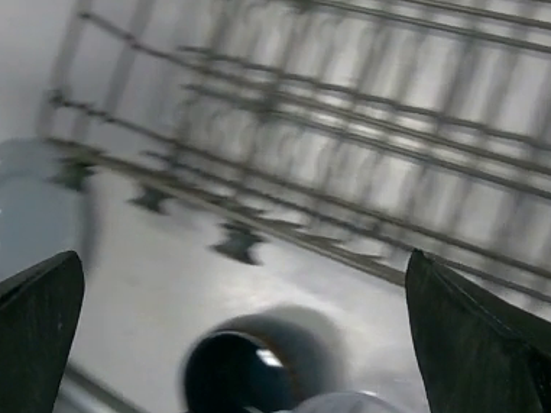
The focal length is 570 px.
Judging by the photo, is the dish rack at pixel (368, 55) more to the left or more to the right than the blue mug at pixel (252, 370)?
right

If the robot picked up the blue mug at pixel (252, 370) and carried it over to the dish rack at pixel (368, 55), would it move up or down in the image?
up

